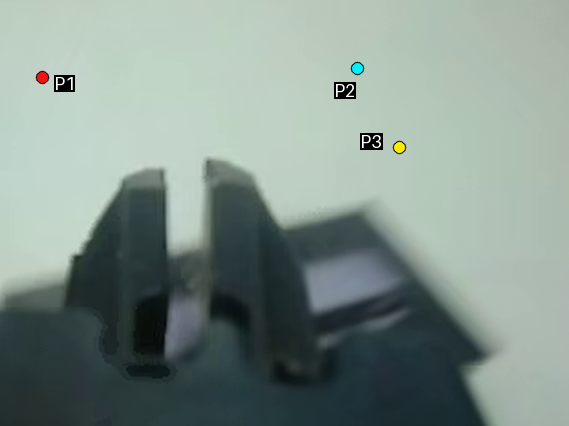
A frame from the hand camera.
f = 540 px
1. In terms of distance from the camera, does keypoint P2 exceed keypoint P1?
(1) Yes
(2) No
(1) Yes
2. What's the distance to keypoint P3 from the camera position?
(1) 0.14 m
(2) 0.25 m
(2) 0.25 m
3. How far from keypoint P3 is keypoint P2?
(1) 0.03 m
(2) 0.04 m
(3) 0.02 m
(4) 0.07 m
(4) 0.07 m
